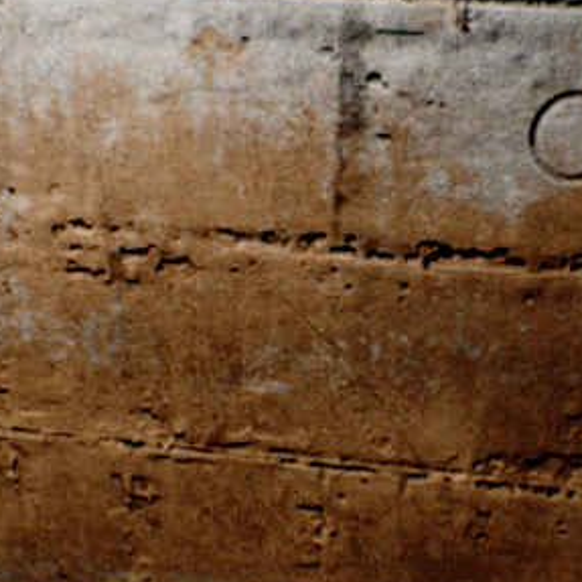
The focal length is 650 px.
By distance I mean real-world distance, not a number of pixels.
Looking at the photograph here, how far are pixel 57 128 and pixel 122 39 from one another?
16 cm

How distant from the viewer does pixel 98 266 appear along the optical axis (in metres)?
1.00

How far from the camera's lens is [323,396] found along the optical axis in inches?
38.4

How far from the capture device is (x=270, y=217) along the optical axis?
92 cm

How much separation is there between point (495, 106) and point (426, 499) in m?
0.58

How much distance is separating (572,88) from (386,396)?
500 mm

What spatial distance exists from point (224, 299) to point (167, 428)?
232 millimetres

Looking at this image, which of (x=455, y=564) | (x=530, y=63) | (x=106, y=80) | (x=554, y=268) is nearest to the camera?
(x=530, y=63)

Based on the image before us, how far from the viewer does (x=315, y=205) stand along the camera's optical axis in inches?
35.6

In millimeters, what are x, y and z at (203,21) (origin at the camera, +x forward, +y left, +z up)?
(875, 114, 366)

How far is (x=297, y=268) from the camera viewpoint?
93 cm

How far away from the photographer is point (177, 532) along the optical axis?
1091mm

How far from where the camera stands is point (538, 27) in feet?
2.55

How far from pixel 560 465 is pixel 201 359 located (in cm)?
55

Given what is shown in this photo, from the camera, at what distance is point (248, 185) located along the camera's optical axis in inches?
36.2

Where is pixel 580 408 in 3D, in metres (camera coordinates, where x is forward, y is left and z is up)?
(0.89, -0.41, -0.17)

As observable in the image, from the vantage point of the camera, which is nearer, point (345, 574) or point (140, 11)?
point (140, 11)

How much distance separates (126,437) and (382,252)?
1.63 feet

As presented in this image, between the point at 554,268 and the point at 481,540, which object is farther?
the point at 481,540

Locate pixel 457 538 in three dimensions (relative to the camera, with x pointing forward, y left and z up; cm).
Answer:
(99, -26, -37)

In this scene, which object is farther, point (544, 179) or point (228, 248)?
point (228, 248)

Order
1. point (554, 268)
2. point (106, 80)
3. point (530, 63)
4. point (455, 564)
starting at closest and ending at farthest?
point (530, 63) → point (554, 268) → point (106, 80) → point (455, 564)

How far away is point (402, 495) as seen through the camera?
987 mm
